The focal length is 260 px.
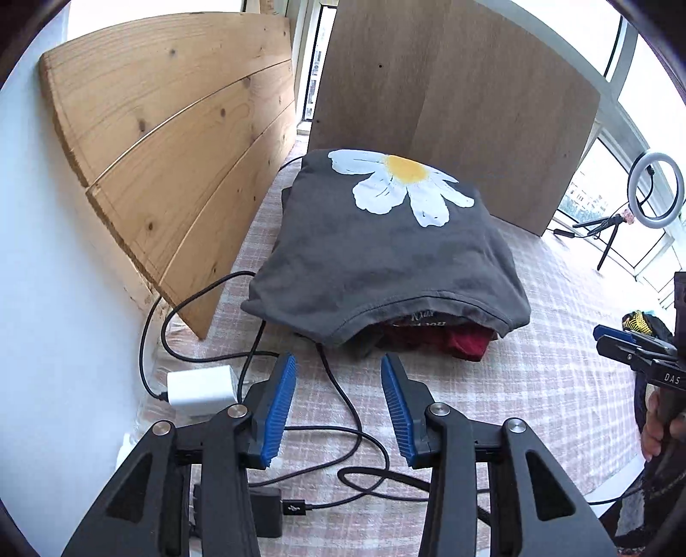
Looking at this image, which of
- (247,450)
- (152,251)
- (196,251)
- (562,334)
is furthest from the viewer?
(562,334)

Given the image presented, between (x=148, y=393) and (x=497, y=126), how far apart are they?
58.5 centimetres

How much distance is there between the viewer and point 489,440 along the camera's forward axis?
2.43 inches

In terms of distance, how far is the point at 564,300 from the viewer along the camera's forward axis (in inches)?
13.57

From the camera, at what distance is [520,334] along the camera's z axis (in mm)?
290

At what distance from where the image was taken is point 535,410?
0.22 metres

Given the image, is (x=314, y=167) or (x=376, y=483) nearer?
(x=376, y=483)

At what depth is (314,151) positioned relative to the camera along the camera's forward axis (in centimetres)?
28.8

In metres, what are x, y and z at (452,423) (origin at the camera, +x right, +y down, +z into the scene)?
(0.033, 0.040, 0.066)

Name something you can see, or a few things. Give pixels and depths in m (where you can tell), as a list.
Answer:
- red garment (445, 341): 0.231 m
- wooden boards (180, 142)
- white daisy (402, 184): 0.273 m
- folded grey T-shirt (381, 257): 0.226 m
- white charger (202, 390): 0.161 m

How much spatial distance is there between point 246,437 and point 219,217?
0.769 ft

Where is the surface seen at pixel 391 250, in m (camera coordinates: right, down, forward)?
(0.044, -0.033, 0.230)

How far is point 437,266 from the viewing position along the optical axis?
22.8 cm

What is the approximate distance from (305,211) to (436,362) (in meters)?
0.20

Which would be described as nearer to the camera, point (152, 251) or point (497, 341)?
point (152, 251)

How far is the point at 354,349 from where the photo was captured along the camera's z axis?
24.6 centimetres

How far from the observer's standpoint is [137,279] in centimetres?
17.1

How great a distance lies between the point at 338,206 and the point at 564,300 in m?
0.42
